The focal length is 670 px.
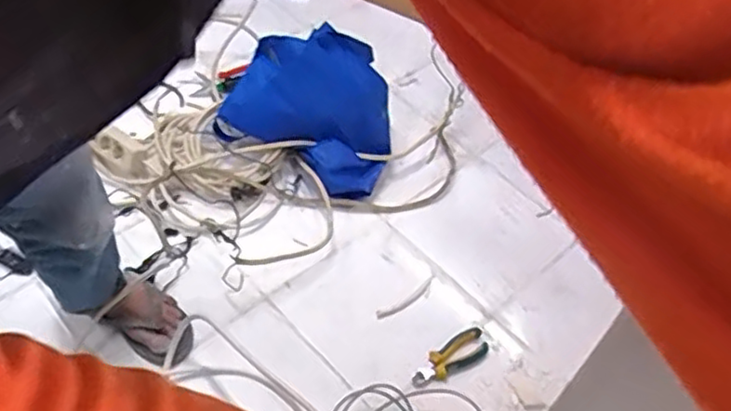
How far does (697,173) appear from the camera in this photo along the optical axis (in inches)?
4.71

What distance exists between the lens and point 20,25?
28.2 cm

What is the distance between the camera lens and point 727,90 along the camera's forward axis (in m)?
0.115

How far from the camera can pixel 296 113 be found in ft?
4.671

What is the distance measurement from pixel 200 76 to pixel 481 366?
925mm

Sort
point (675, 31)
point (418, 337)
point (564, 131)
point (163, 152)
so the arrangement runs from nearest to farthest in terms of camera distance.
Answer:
point (675, 31), point (564, 131), point (418, 337), point (163, 152)

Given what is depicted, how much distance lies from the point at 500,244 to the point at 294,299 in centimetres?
44.9

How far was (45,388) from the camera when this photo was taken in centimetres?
28.8

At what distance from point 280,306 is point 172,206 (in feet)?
1.060

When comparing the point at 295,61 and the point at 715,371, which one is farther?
the point at 295,61

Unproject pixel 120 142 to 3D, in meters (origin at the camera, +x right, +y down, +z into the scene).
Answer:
(-0.506, -0.130, 1.393)

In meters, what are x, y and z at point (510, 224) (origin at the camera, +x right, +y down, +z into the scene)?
(0.305, 0.040, 1.424)

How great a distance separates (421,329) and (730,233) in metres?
1.151

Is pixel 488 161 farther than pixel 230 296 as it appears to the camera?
Yes

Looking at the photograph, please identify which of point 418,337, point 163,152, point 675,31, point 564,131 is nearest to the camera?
point 675,31

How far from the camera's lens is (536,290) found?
4.354 ft

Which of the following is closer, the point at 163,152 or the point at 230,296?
the point at 230,296

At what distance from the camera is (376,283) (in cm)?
131.7

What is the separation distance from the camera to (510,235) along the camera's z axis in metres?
1.417

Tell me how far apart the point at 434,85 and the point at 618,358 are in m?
1.086

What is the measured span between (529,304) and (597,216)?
1202 mm

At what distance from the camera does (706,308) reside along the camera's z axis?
0.137 metres

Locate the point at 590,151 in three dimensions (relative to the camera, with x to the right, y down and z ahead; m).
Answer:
(0.045, -0.011, 0.136)
